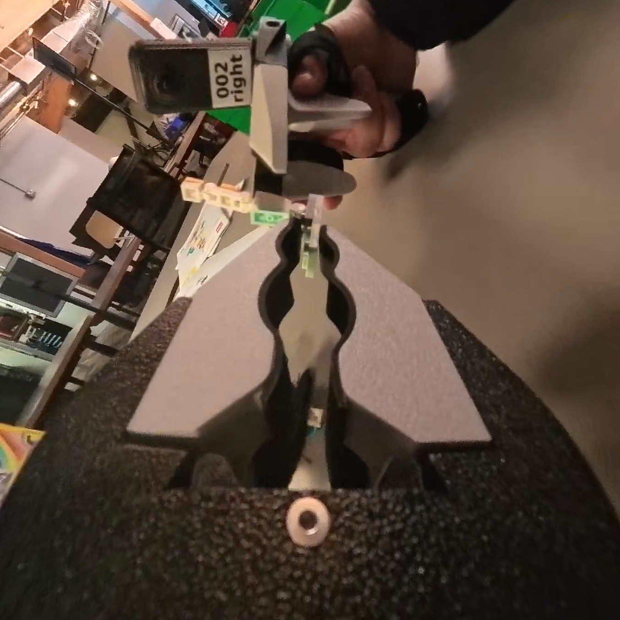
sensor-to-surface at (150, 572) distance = 0.049 m.
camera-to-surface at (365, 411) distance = 0.071 m.
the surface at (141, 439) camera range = 0.066 m.
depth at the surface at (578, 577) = 0.053 m.
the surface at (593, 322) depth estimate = 0.120 m.
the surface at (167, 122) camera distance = 4.052 m.
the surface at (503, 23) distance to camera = 0.210 m.
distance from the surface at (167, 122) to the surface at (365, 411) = 4.869 m.
